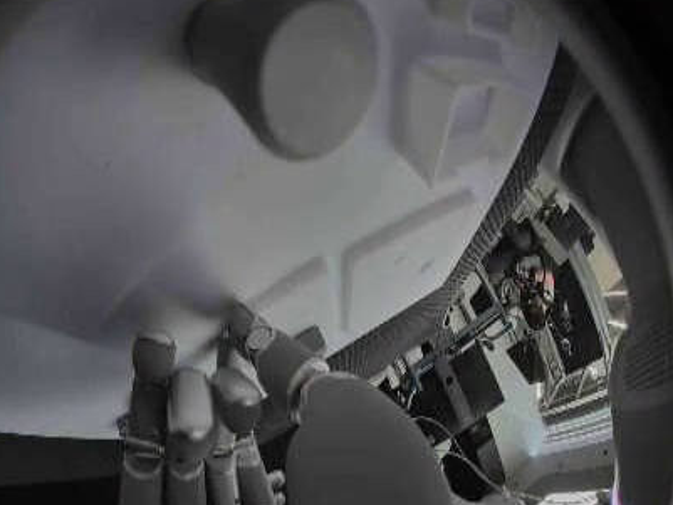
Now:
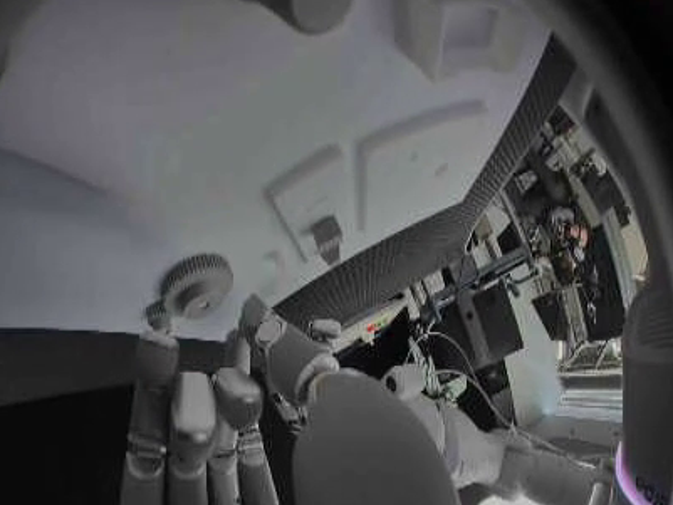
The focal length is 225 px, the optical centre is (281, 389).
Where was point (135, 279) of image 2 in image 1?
[106, 392]
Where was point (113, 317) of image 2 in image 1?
[85, 422]
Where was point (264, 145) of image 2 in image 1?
[242, 264]
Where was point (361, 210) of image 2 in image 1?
[345, 314]
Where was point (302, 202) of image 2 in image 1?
[284, 317]
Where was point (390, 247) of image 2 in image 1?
[372, 337]
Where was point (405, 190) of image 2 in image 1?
[389, 289]
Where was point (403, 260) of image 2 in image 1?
[384, 345]
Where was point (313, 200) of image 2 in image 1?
[295, 314]
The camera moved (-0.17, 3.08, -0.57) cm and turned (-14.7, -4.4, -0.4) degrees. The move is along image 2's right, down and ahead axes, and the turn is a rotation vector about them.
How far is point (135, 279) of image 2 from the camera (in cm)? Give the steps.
In image 1: (106, 392)
Lens distortion: too large to triangulate
Depth ≈ 13.0 cm
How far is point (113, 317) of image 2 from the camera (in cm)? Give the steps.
In image 1: (85, 422)
Lens distortion: too large to triangulate
Depth ≈ 14.9 cm
